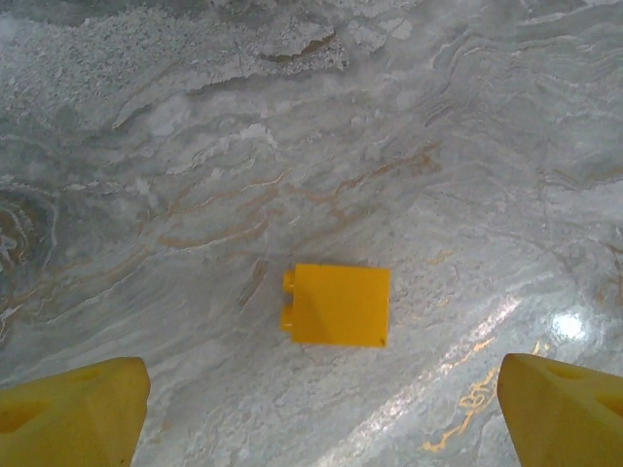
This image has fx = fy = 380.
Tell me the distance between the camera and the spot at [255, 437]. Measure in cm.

17.7cm or so.

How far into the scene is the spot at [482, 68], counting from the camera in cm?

Around 19.5cm.

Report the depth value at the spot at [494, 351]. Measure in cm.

18.4cm, roughly.

